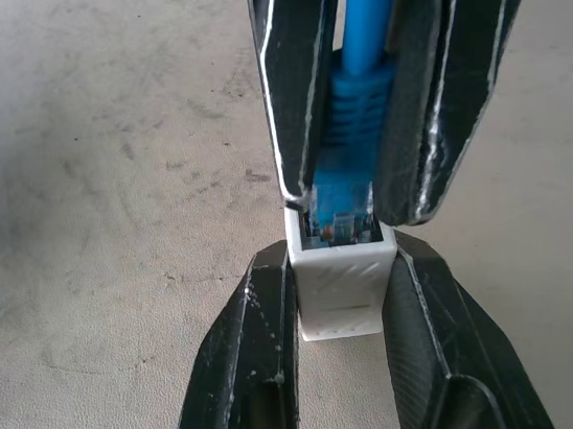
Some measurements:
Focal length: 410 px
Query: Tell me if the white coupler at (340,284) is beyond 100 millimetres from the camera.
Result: No.
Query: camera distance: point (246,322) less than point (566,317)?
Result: Yes.
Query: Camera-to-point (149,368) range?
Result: 108 millimetres.
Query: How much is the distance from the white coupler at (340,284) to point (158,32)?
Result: 169 millimetres.
